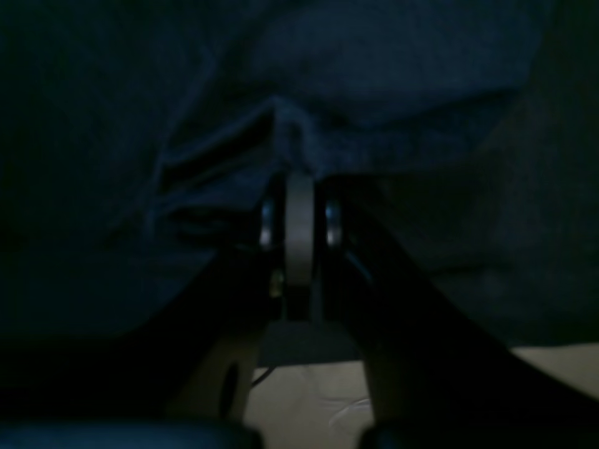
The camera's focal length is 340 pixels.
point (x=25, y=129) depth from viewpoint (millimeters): 179
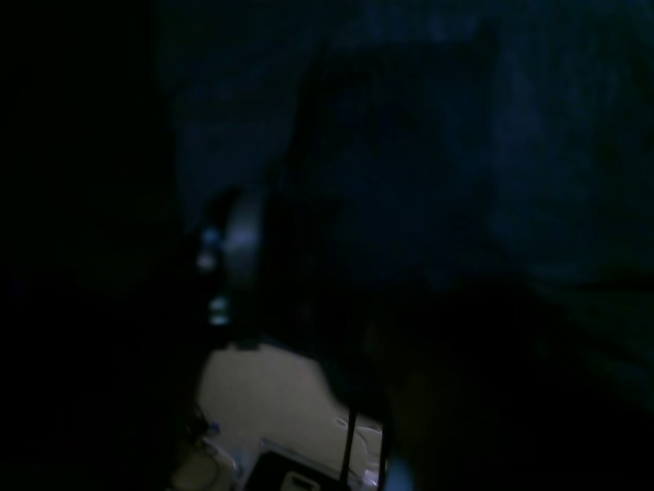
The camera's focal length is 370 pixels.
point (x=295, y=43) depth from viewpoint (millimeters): 130
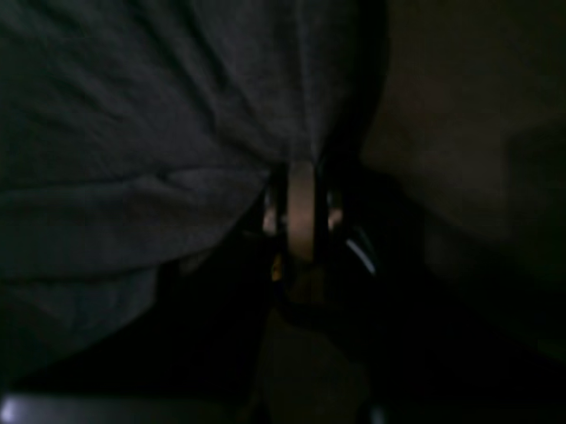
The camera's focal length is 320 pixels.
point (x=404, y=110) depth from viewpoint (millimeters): 95
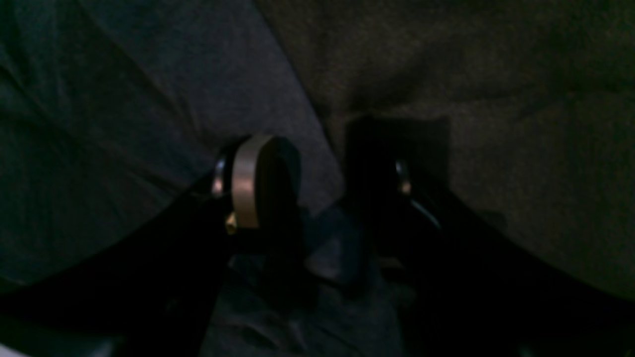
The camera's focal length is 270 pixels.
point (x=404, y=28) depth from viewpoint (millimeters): 100
